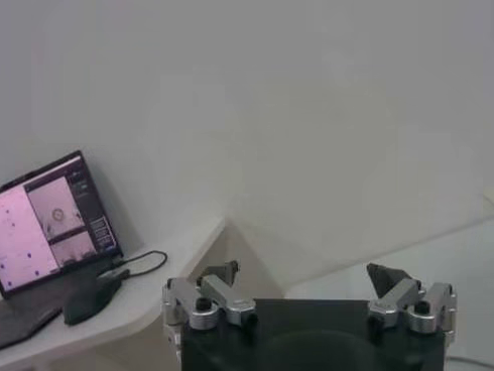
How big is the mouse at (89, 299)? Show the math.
Real span ≈ 10.8 cm
Opposite edges: (64, 316), (125, 277)
Span in pixels = √((125 − 64)² + (316 − 277)²) = 72 px
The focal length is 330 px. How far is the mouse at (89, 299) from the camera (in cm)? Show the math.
Depth = focal length × real span / span in pixels = 330 × 10.8 / 72 = 49.5 cm
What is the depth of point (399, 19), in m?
0.579
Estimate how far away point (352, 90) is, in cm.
62.3
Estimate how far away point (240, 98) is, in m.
0.653
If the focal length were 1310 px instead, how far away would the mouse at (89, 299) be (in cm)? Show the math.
Depth = focal length × real span / span in pixels = 1310 × 10.8 / 72 = 196.5 cm
